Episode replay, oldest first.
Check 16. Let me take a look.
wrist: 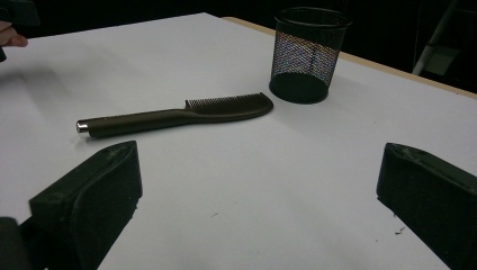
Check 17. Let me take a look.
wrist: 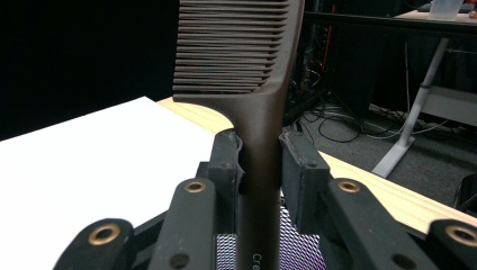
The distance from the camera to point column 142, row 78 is 748 millimeters.
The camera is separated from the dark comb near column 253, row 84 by 101 millimeters.
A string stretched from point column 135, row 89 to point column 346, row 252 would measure 778 millimeters.
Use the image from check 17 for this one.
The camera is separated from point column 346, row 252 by 67 millimeters.
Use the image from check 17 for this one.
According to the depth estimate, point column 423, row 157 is 1359 millimeters from the camera.
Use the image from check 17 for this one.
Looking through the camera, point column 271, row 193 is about 99 millimeters away.
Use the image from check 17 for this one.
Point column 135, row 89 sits 744 millimeters from the camera.
